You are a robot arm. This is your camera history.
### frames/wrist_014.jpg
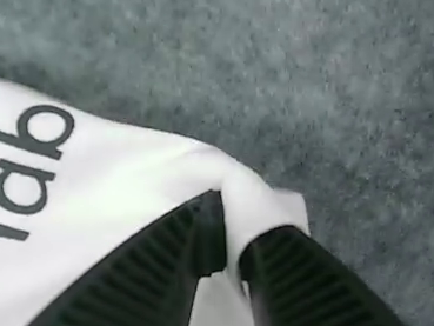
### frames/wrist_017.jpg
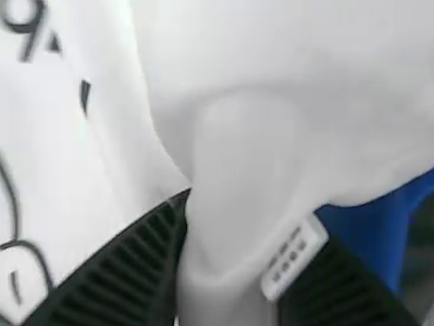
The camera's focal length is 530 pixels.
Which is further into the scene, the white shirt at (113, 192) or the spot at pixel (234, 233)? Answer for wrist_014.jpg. white shirt at (113, 192)
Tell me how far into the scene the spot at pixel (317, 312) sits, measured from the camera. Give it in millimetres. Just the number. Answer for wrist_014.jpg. 93
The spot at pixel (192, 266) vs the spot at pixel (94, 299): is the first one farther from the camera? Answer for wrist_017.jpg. yes
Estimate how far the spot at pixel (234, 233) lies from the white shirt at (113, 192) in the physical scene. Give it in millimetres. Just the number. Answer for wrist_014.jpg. 38
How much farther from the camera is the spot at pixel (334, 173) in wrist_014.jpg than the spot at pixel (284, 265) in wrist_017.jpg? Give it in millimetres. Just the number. 63
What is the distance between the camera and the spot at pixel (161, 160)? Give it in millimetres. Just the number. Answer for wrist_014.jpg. 143
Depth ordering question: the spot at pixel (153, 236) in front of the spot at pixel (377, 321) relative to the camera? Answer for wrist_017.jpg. no
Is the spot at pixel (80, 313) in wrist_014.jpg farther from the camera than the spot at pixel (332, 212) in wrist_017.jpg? no
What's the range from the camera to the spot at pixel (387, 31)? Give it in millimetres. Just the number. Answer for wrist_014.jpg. 171
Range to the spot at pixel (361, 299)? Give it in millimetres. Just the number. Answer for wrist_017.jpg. 93
